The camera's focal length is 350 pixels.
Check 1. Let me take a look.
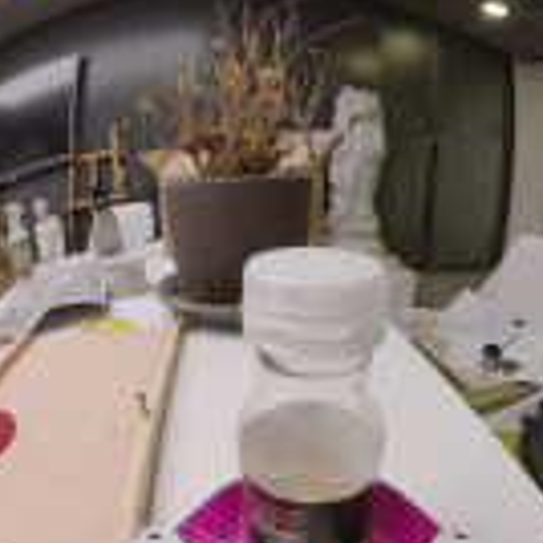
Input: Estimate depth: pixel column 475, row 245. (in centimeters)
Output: 334.4
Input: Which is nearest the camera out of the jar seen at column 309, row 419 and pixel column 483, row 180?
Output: jar seen at column 309, row 419
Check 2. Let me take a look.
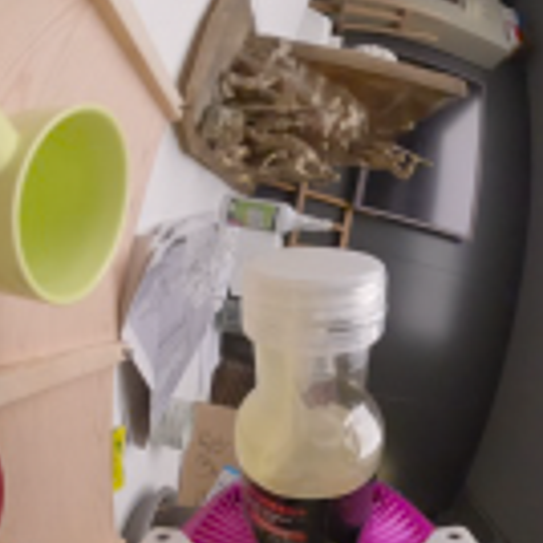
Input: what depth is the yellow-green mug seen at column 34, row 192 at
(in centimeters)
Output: 15.3
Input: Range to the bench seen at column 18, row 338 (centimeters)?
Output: 19.4
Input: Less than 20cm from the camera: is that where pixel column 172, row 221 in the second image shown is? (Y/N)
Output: N
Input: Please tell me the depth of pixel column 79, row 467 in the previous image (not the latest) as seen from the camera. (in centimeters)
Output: 23.6
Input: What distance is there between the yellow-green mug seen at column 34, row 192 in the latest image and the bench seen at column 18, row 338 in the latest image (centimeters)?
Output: 10.6
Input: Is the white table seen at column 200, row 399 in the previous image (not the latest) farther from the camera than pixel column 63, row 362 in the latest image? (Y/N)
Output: Y
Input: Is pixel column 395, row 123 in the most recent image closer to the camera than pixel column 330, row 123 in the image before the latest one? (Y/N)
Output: Y
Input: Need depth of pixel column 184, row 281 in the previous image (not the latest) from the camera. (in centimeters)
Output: 53.3
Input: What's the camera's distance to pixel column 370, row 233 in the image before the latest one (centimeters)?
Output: 238.6
